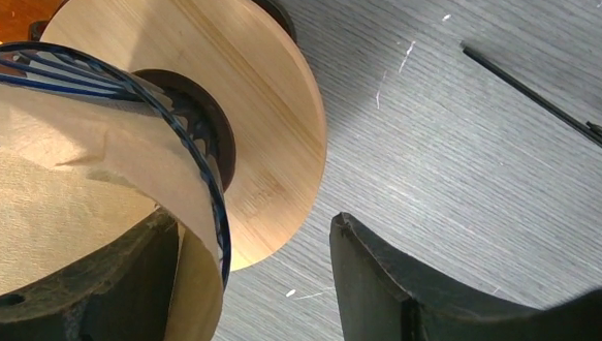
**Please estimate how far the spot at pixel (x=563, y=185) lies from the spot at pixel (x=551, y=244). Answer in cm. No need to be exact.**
4 centimetres

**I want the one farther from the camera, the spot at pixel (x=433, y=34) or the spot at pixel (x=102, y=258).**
the spot at pixel (x=433, y=34)

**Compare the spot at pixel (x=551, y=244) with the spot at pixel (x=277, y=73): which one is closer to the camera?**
the spot at pixel (x=277, y=73)

